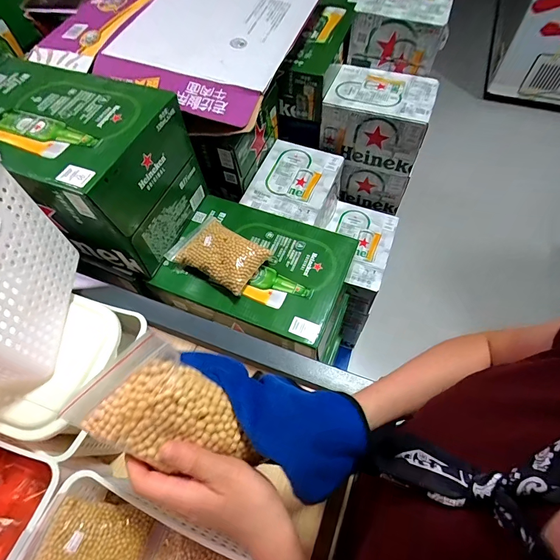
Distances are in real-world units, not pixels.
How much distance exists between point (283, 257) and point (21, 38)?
1.396m

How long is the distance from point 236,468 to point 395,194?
85.3 centimetres

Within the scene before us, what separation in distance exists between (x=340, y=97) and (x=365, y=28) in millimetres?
192

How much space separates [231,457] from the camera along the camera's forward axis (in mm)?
284

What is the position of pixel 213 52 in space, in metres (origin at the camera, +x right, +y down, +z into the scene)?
(-0.136, -0.463, 0.700)

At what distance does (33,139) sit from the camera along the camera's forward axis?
20.89 inches

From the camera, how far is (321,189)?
807 millimetres

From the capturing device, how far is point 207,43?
2.329 feet

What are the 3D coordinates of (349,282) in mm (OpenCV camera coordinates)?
(175, 5, 863)

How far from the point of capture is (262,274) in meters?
0.659

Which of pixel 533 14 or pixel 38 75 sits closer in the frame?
pixel 38 75

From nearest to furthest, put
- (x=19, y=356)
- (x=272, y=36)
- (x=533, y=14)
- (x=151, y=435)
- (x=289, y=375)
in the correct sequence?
(x=151, y=435), (x=19, y=356), (x=289, y=375), (x=272, y=36), (x=533, y=14)

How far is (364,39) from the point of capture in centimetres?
86.5

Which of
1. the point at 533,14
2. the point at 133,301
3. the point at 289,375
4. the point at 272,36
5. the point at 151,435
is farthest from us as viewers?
the point at 533,14

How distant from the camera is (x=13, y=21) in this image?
1.212 meters

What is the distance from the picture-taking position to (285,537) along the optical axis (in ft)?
0.864

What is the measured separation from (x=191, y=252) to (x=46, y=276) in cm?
23.2

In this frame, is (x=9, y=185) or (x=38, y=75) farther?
(x=38, y=75)

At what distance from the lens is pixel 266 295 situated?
0.638m

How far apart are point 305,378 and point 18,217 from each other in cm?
44.2

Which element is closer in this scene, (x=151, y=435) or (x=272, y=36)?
(x=151, y=435)

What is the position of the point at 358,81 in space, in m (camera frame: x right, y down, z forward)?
(0.196, -0.498, 0.861)

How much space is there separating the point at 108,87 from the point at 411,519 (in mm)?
711
